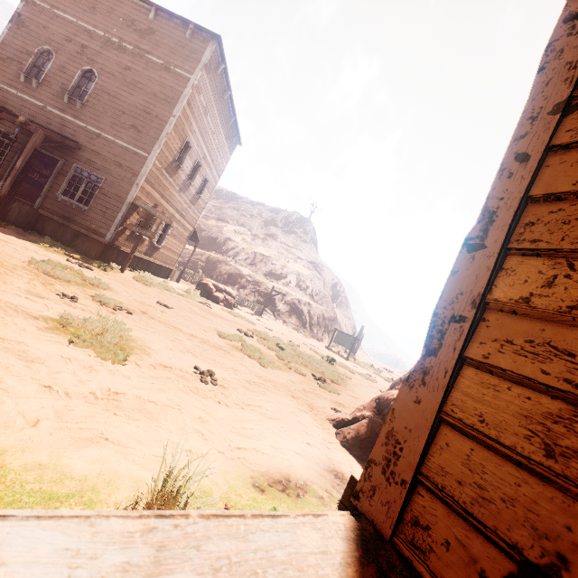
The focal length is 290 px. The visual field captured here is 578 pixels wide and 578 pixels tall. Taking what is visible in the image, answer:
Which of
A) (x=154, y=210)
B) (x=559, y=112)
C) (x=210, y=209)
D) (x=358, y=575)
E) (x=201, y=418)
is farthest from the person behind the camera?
(x=210, y=209)

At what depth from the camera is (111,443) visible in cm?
231

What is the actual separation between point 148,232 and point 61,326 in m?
8.90

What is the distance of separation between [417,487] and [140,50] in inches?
688

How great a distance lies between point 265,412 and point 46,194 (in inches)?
533

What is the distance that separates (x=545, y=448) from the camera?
2.51 feet

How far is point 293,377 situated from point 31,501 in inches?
278

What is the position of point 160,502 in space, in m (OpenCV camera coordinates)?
(-0.77, 1.28, 1.73)

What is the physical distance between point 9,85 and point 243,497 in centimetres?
1827

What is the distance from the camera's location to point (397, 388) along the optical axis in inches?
219

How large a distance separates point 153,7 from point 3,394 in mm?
17045

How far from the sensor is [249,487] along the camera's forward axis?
8.41ft

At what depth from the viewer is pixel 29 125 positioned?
395 inches

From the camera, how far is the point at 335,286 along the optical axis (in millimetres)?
54625

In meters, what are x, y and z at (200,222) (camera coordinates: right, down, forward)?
(-12.75, -9.51, 41.41)

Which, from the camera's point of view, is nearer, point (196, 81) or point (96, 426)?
point (96, 426)

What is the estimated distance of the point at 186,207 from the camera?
17.5 m

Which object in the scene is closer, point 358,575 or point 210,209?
point 358,575

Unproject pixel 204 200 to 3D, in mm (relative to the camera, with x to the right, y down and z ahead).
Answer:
(-5775, -6022, 19766)

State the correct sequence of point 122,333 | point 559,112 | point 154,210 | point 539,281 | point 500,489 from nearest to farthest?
point 500,489
point 539,281
point 559,112
point 122,333
point 154,210

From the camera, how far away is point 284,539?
0.75 meters

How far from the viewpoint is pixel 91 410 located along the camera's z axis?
259cm

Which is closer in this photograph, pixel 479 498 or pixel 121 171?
pixel 479 498
